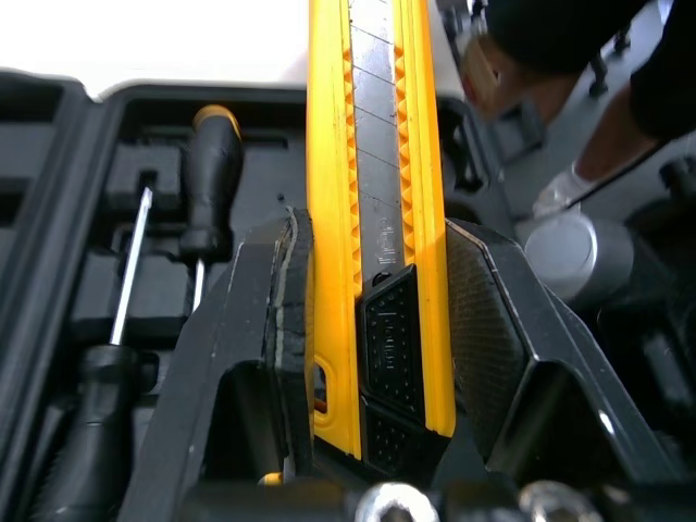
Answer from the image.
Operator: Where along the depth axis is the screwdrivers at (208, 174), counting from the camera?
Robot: 0.181 metres
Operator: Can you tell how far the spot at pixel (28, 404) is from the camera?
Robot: 0.128 metres
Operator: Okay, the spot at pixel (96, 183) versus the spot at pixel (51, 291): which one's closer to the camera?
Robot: The spot at pixel (51, 291)
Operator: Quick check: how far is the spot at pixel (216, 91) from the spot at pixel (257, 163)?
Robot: 0.037 metres
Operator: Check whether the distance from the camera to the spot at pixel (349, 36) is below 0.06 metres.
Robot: No
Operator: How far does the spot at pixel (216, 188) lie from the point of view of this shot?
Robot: 0.181 metres
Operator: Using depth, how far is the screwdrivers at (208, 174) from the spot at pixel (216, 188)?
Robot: 0.007 metres
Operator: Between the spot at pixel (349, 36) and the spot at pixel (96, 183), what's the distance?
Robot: 0.129 metres
